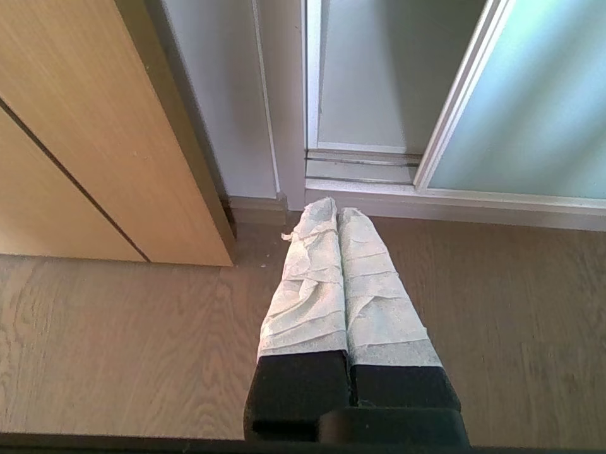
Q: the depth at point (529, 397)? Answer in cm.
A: Point (529, 397) sits about 65.8 centimetres away.
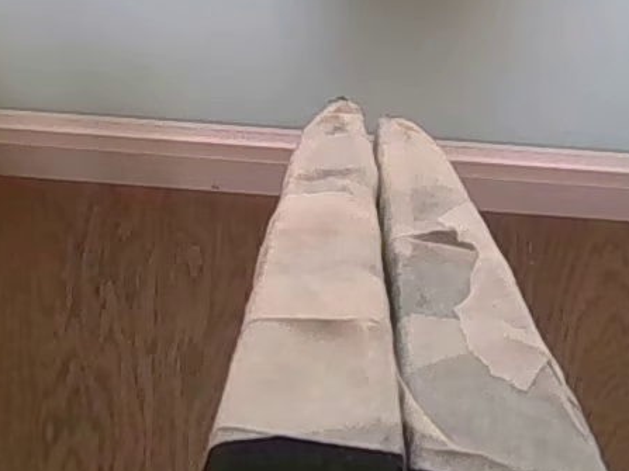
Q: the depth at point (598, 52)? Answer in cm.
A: Point (598, 52) sits about 59.1 centimetres away.
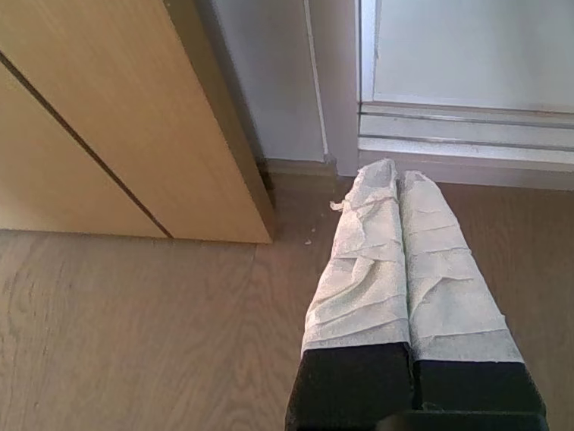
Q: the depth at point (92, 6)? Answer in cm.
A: Point (92, 6) sits about 33.9 centimetres away.
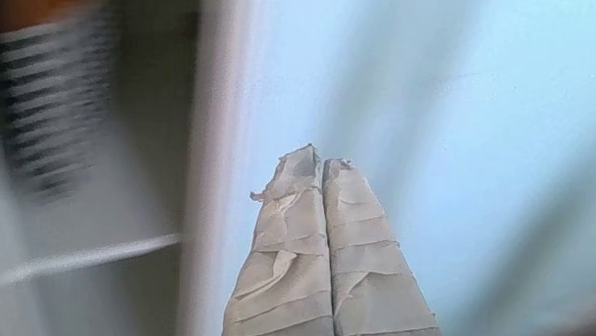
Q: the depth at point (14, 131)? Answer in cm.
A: Point (14, 131) sits about 54.8 centimetres away.
